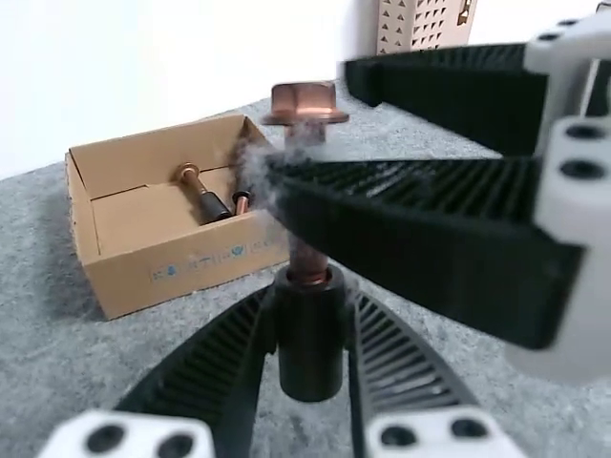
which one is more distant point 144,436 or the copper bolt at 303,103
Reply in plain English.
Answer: Out of point 144,436 and the copper bolt at 303,103, the one further from the camera is the copper bolt at 303,103.
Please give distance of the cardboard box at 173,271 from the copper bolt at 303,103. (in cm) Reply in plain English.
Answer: The distance from the cardboard box at 173,271 to the copper bolt at 303,103 is 20 cm.
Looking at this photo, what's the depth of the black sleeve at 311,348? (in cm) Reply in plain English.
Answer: The black sleeve at 311,348 has a depth from the camera of 12 cm.
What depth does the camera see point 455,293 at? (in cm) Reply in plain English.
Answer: The distance from the camera to point 455,293 is 7 cm.
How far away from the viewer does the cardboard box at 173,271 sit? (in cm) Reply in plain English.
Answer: The camera sees the cardboard box at 173,271 at a depth of 29 cm.
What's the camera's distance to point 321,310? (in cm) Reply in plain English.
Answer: The range from the camera to point 321,310 is 12 cm.
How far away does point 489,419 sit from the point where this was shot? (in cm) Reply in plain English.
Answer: Point 489,419 sits 8 cm from the camera.
